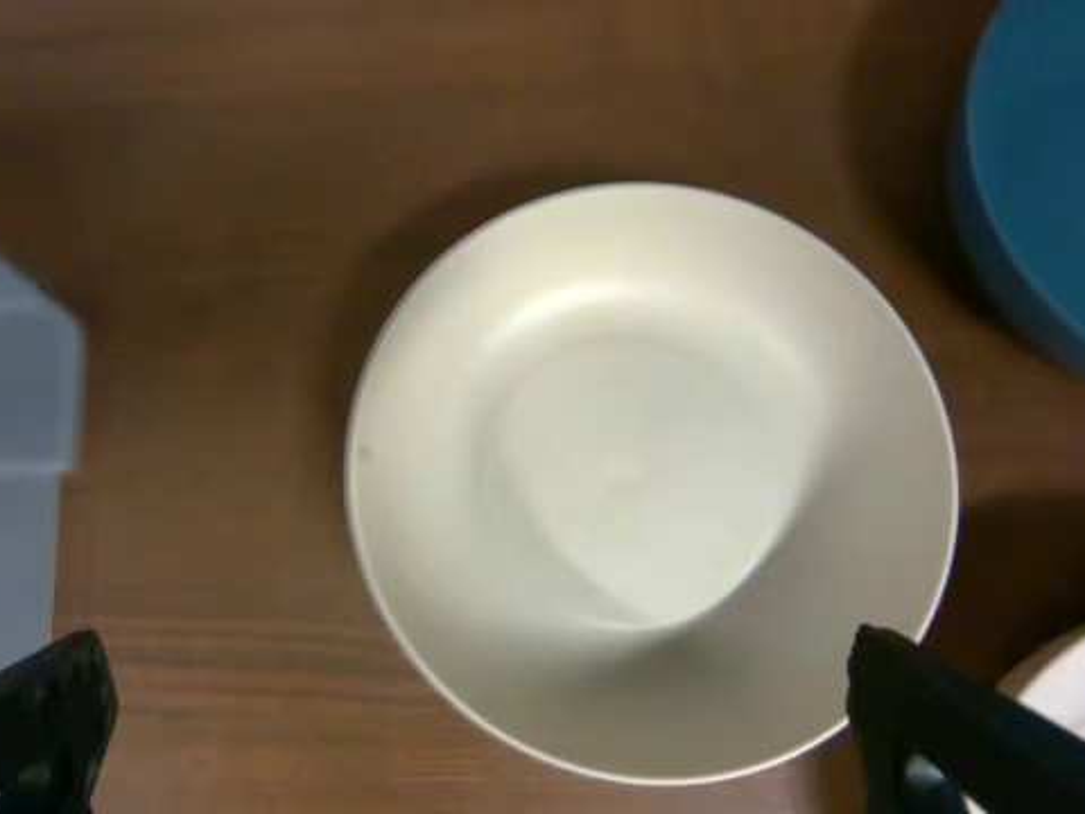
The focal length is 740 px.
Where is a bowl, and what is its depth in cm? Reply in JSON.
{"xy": [654, 473], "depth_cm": 28.8}
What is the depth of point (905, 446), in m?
0.249
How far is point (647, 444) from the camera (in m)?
0.291
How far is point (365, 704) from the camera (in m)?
0.277
